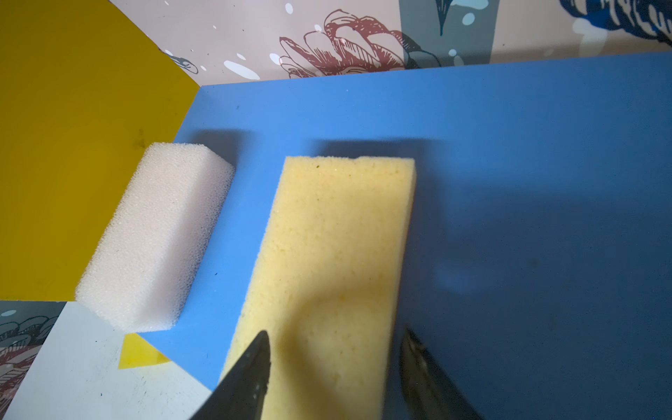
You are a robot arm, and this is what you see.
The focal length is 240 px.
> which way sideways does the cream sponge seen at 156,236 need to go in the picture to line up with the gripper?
right
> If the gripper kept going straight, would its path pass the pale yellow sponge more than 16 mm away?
Yes
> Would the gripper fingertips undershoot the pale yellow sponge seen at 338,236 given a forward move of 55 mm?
No
